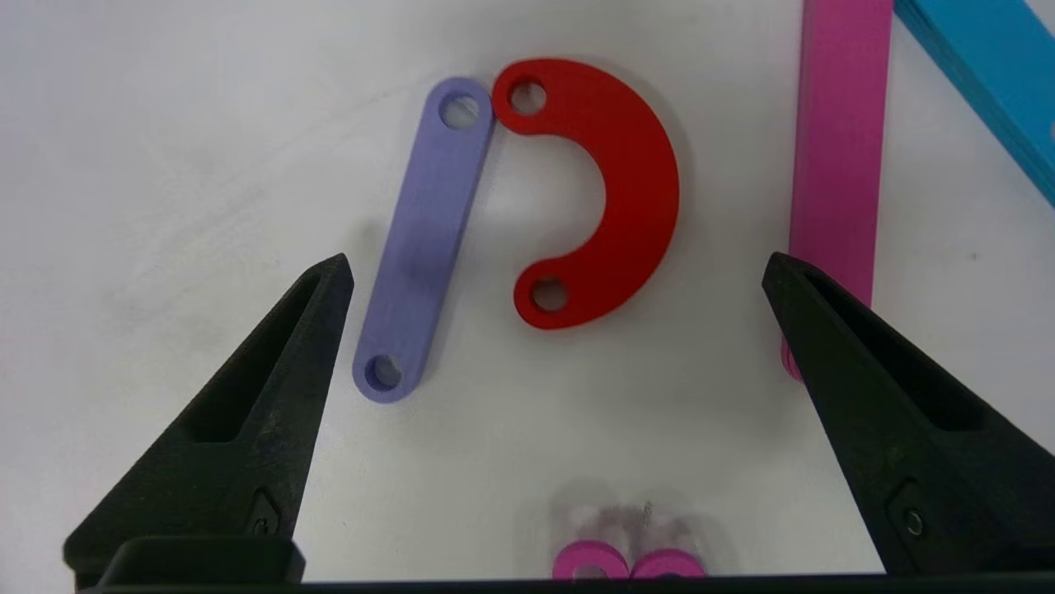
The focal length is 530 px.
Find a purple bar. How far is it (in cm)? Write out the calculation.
Position in the image: (424, 239)
Edges: (377, 402), (470, 78)
Size in the image = sqrt((470 - 377)**2 + (402 - 78)**2) = 337 px
Real size ~ 8.8 cm
Depth = focal length * real size / size in the image = 530 * 8.8 / 337 = 13.8 cm
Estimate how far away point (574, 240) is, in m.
0.142
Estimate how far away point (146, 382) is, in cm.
15.5
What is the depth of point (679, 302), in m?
0.140
